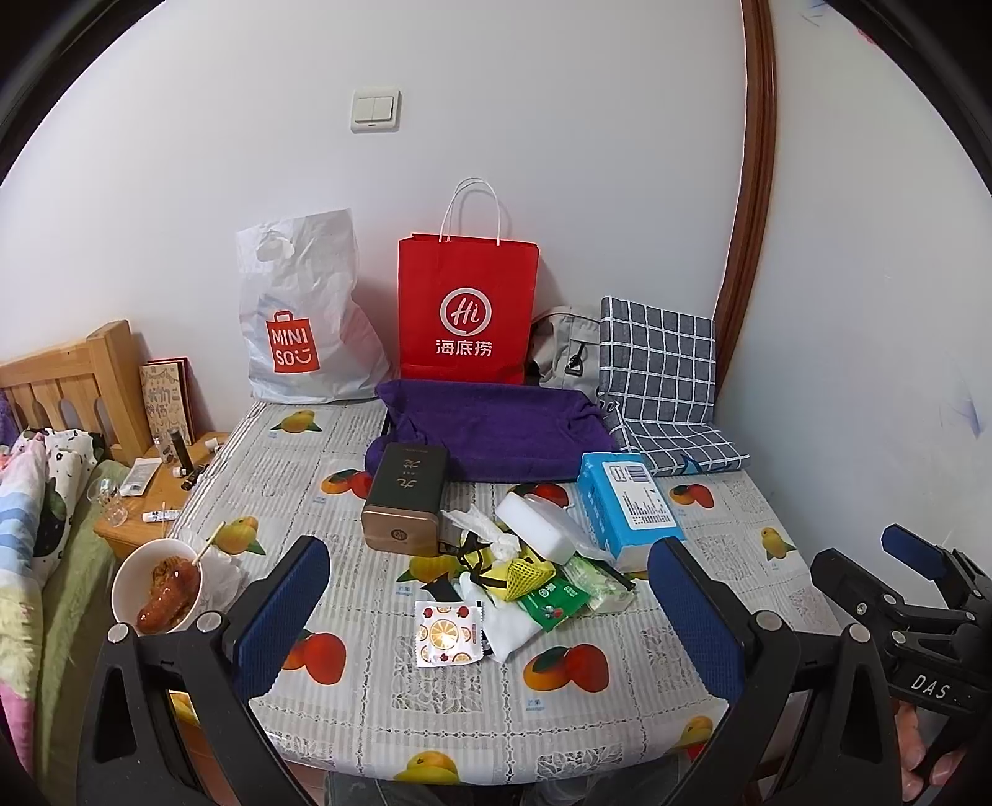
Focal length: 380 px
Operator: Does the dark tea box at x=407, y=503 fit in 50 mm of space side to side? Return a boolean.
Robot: False
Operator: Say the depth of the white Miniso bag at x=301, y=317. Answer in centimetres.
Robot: It's roughly 49.6 cm from the lens.
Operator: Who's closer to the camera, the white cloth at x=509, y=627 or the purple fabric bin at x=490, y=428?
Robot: The white cloth is closer.
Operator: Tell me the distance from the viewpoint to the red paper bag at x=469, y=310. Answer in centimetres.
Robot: Looks like 61.1 cm.
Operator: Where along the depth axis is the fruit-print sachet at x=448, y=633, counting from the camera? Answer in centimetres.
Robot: Estimated at 30.7 cm.
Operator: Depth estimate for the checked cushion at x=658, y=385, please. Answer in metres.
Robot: 0.639 m or so.
